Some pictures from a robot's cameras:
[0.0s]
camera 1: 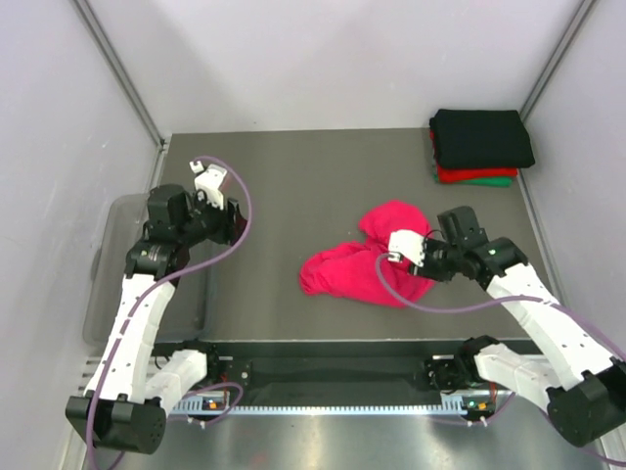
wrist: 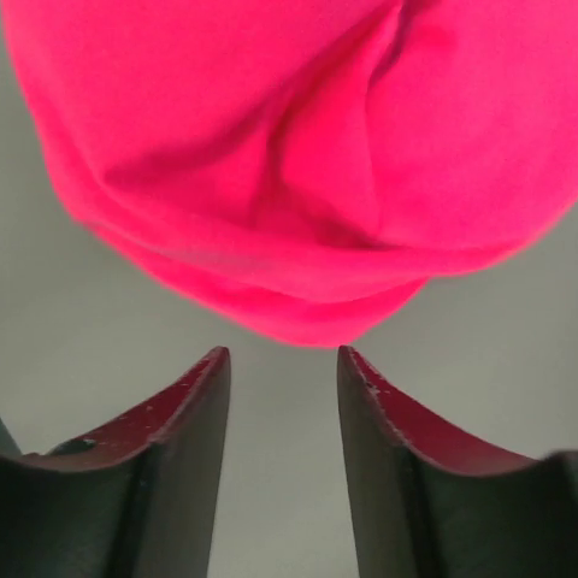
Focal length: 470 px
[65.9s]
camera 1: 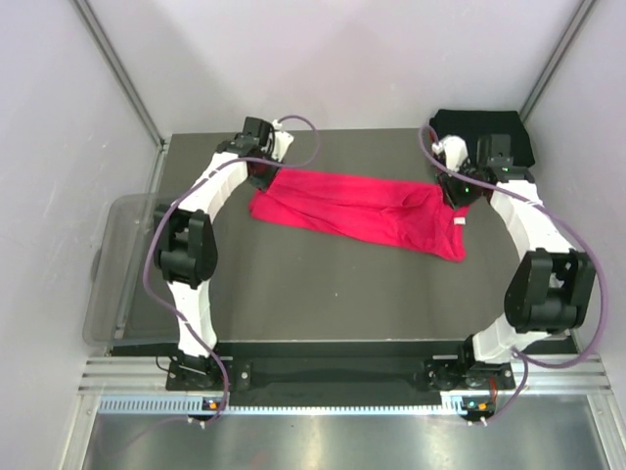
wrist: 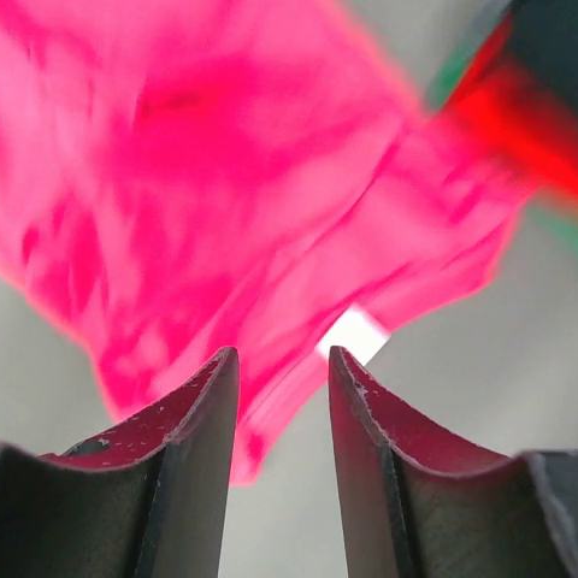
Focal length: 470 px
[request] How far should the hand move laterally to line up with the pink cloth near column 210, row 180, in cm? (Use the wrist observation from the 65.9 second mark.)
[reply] Maybe 4.3 cm to the left.
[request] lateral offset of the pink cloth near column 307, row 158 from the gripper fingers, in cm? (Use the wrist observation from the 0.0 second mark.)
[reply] 1.0 cm to the right or so.
